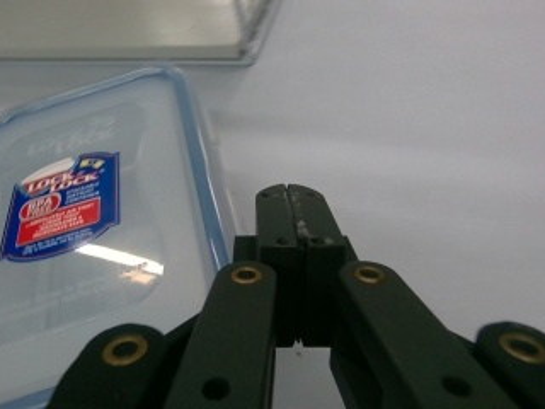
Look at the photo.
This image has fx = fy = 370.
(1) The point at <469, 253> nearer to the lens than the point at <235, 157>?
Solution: yes
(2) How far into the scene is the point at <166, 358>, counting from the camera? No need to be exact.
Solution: That's 0.06m.
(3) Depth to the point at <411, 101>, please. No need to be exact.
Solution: Roughly 0.18m.
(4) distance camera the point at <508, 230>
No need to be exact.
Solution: Maybe 0.13m.
